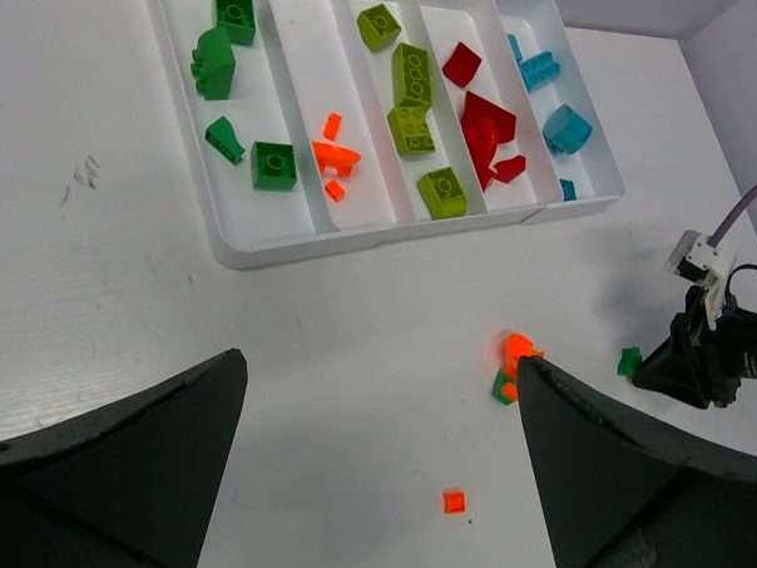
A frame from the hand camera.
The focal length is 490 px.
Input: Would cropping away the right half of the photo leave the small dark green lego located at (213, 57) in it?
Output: yes
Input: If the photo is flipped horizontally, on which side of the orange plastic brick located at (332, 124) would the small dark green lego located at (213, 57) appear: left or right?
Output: right
